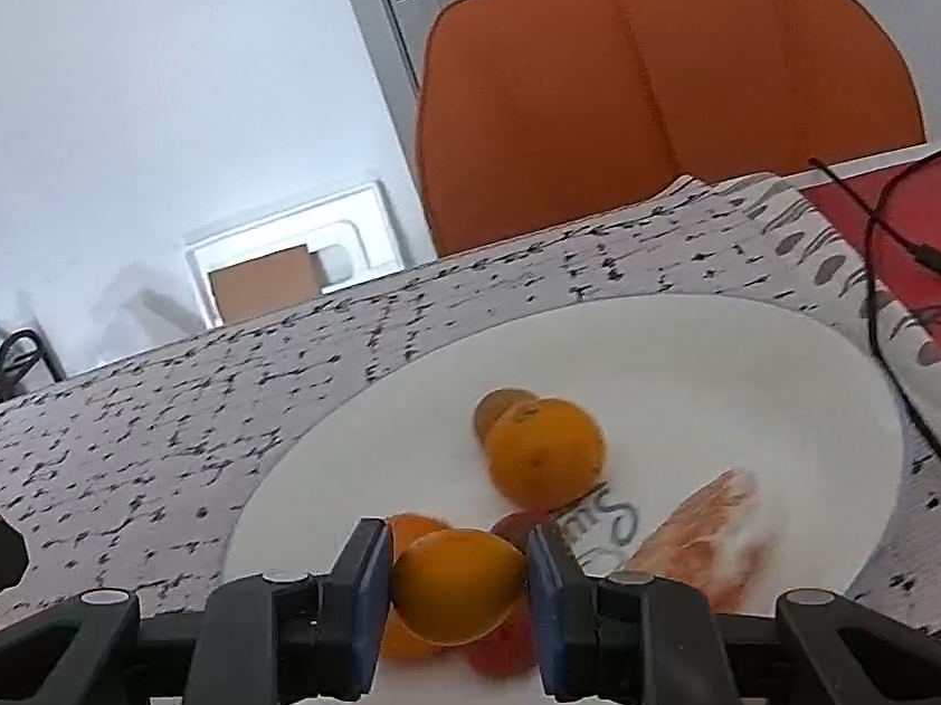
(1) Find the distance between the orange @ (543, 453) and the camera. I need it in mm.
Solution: Close to 256 mm.
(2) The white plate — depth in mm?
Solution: The depth is 281 mm.
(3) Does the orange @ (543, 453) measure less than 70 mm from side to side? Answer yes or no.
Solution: yes
